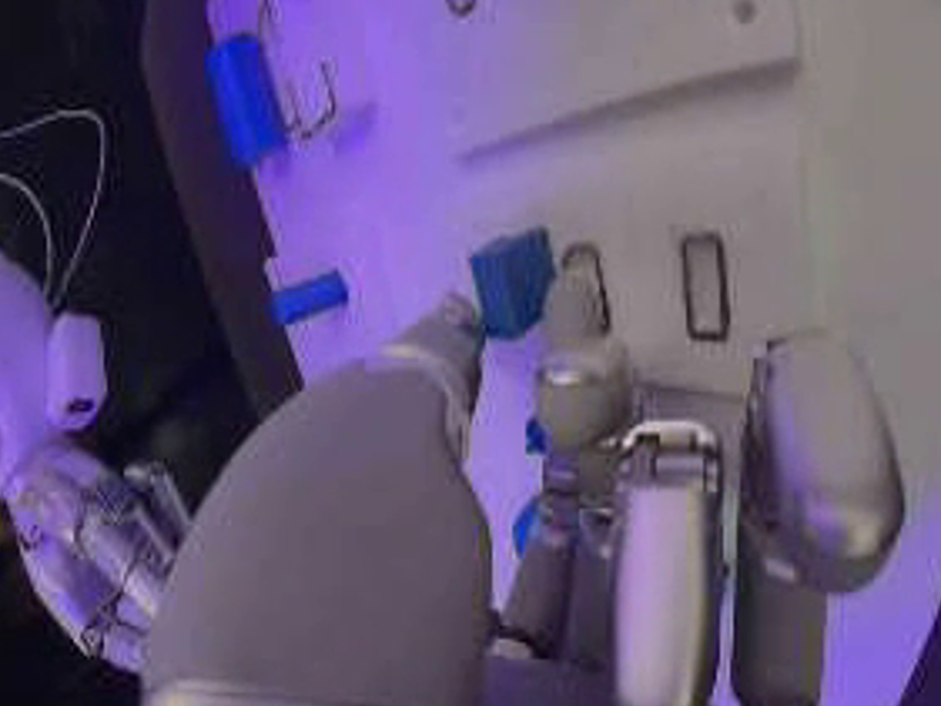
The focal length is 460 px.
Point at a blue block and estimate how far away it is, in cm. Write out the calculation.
Pixel: (246, 98)
Opposite edges: (228, 41), (263, 157)
Size in pixels = sqrt((263 - 228)^2 + (157 - 41)^2) = 121 px
Real size: about 6.0 cm
Distance = focal length * real size / size in pixels = 460 * 6.0 / 121 = 22.8 cm
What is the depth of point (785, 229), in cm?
9.0
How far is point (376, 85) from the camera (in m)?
0.167
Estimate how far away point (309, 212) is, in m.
0.247
